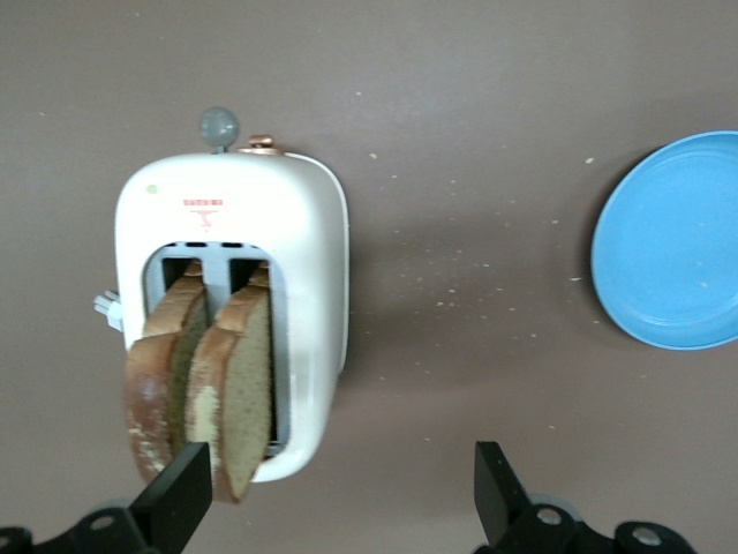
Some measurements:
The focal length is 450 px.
Q1. What's the distance to the spot at (361,162) from the camera position in cm?
A1. 41.1 cm

Q2. What distance separates the blue plate at (675,242) from the camera in cm?
A2. 41.5 cm

Q3. Is the spot at (581,203) nearer to the camera than the white toaster at (301,230), or the other way round?
A3. the white toaster at (301,230)

Q4. Work out how far the spot at (227,313) is from the camera's viewpoint. (in cm)
A4. 24.7 cm

Q5. How far does the camera sit from the spot at (106,285) in cm?
A5. 44.4 cm

Q6. Is the spot at (468,120) nearer the camera than the spot at (362,526), or is it the reverse?
A6. the spot at (468,120)

Q7. Where along the depth axis is the spot at (266,329), counting from the camera in cm?
A7. 28.6 cm

